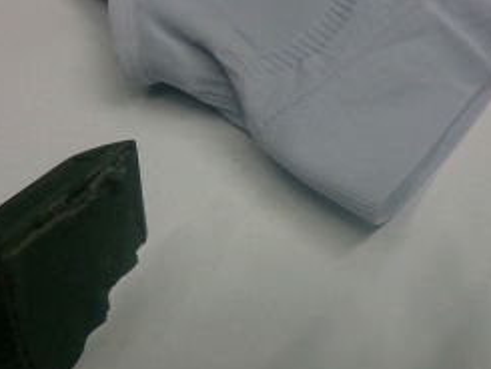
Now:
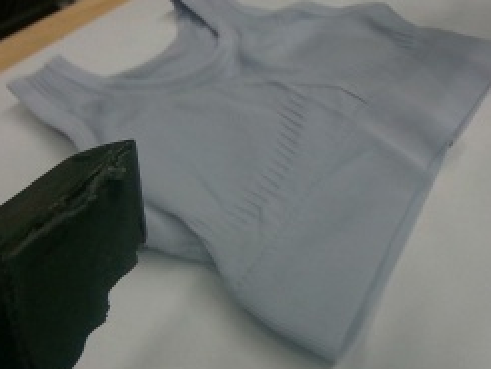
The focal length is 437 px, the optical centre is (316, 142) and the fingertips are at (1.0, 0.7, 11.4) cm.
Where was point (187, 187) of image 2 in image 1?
[219, 26]
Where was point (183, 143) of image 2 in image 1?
out of view
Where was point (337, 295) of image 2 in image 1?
[382, 160]
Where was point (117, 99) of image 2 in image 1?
out of view
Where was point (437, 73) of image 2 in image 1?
out of view
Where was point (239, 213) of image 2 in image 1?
[276, 60]
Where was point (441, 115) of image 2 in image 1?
out of view
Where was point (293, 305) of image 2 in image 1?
[328, 156]
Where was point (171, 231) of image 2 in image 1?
[193, 64]
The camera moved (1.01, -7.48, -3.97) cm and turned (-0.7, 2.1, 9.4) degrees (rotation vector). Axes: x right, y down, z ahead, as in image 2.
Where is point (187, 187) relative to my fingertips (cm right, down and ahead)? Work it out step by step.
Same point in image 1: (219, 26)
Lens distortion: small
Corrected for the turn = (219, 26) rotated by (0.7, -2.1, -9.4) degrees = (183, 38)
Parallax in y = 38 − 187 = -149 px
Pixels from centre = 38 − 142 = -104 px
Depth = (focal length × move down − pixels from centre × move ahead) / parallax = (437 × (-7.48) − (-104) × (-3.97)) / (-149) = (-3268.76 − 412.88) / (-149) = -3681.64 / (-149) = 24.7 cm
Right of the camera = (x − centre x) × depth / focal length = (187 − 316) × 24.7 / 437 = -7.3 cm
Down from the camera = (y − centre y) × depth / focal length = (187 − 142) × 24.7 / 437 = 2.5 cm
Offset = (right, down, depth) − fingertips = (-7.3, 2.5, 24.7) − (1.0, 0.7, 11.4) = (-8.3, 1.8, 13.3) cm
Between the fingers? no
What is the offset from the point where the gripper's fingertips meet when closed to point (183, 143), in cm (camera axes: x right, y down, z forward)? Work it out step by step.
Same point in image 1: out of view, so can't triangulate
Estimated depth ≈ 27.3 cm
Right of the camera = (x − centre x) × depth / focal length = (183 − 316) × 27.3 / 437 = -8.3 cm
Down from the camera = (y − centre y) × depth / focal length = (143 − 142) × 27.3 / 437 = 0.1 cm
Offset = (right, down, depth) − fingertips = (-8.3, 0.1, 27.3) − (1.0, 0.7, 11.4) = (-9.3, -0.6, 15.9) cm
Between the fingers? no
